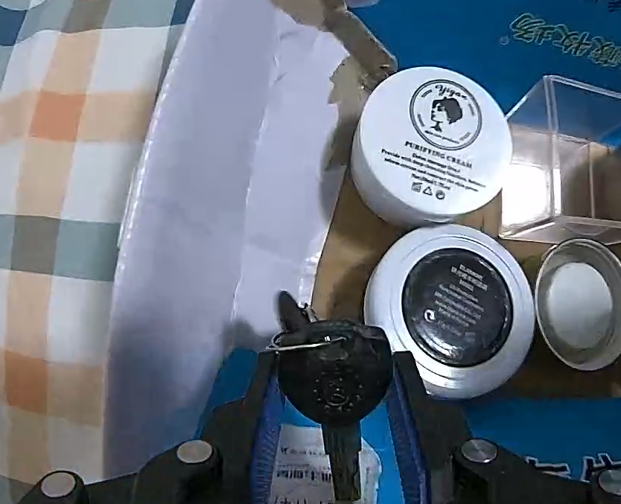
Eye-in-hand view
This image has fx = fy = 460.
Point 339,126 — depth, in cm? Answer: 20.6 centimetres.
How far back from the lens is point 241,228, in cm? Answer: 17.5 centimetres.
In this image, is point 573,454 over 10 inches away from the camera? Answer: No.
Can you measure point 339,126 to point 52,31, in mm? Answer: 194 millimetres.
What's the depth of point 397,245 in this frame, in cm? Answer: 18.2 centimetres.
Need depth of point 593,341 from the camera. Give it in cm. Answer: 18.5 centimetres.
